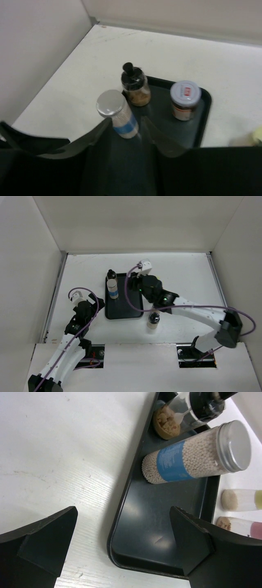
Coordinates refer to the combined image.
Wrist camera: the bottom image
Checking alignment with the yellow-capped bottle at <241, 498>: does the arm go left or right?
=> right
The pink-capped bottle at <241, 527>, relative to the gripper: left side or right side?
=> right
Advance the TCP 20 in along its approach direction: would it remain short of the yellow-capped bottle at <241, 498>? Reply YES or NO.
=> NO
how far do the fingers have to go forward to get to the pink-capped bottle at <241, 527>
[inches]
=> about 3.4 in
